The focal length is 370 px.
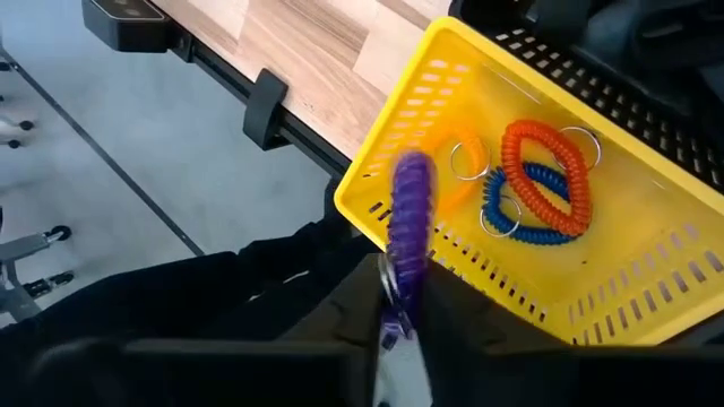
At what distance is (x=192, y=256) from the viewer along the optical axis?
203.7cm

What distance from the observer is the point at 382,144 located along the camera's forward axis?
7.62 inches

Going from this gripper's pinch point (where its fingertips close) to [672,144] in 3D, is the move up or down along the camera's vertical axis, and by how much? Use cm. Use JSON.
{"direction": "up", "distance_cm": 4.3}

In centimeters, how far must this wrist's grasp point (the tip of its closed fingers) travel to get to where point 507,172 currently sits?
11.5

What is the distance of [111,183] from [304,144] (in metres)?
2.487

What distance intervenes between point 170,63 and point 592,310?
1878 mm

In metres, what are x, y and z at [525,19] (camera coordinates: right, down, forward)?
(0.079, -0.090, 0.177)

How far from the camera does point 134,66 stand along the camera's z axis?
1.780m

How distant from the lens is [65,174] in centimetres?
256.6

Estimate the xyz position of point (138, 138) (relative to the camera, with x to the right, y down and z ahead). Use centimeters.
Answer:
(-119.7, -36.0, 195.2)

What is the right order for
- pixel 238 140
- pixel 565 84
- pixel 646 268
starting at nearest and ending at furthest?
1. pixel 565 84
2. pixel 646 268
3. pixel 238 140

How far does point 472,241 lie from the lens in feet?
0.758

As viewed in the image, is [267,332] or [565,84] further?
[267,332]

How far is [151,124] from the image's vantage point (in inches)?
72.87

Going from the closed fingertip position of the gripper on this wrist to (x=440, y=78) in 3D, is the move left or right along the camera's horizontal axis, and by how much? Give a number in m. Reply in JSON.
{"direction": "right", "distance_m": 0.029}

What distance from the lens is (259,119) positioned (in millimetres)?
288

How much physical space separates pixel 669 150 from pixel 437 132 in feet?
0.367

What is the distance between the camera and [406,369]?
1441mm

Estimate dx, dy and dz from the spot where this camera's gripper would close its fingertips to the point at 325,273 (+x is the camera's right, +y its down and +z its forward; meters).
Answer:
(-0.105, 0.152, 0.823)

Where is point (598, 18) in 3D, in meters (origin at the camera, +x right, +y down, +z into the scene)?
(0.104, -0.082, 0.160)

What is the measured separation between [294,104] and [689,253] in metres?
0.246

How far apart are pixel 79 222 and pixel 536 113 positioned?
3.329 metres

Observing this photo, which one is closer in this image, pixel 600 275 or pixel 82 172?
pixel 600 275

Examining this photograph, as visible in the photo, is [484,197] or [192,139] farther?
[192,139]

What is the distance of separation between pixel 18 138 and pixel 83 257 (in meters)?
1.011

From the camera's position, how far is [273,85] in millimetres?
275

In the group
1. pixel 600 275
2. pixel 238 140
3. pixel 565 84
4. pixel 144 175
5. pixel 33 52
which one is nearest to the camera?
pixel 565 84
